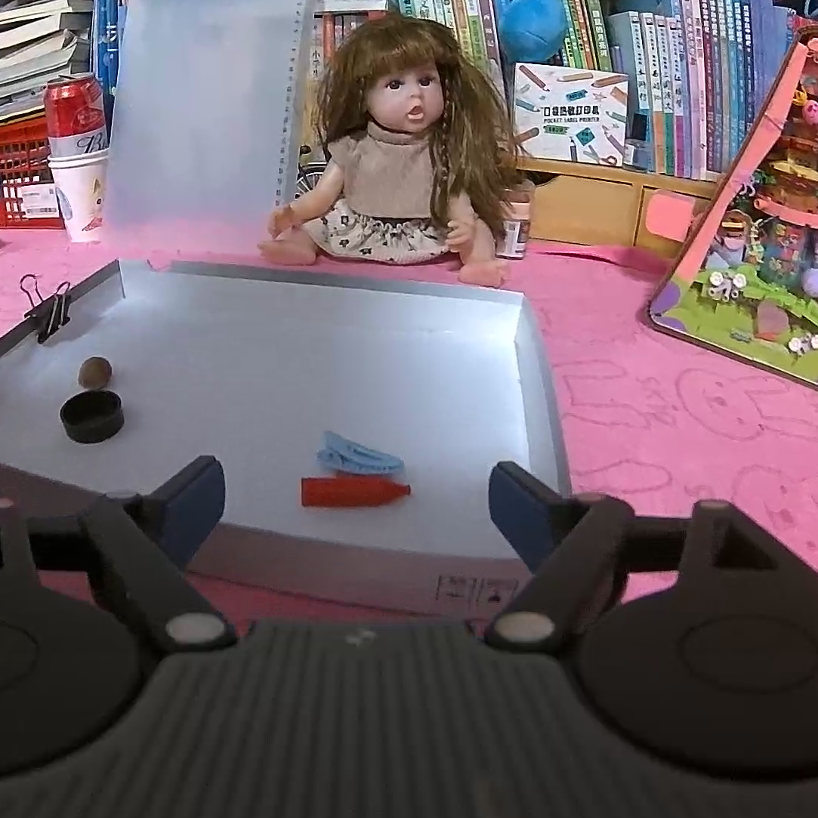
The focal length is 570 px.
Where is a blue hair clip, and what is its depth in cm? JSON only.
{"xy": [359, 459], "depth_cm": 24.6}
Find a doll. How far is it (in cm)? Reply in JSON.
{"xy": [407, 168], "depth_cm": 48.4}
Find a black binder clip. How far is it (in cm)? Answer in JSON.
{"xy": [48, 313], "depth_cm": 32.2}
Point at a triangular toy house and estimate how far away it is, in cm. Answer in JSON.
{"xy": [785, 229], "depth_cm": 31.3}
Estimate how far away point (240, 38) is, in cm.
50.7
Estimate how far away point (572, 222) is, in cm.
54.0
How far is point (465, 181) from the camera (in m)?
0.47
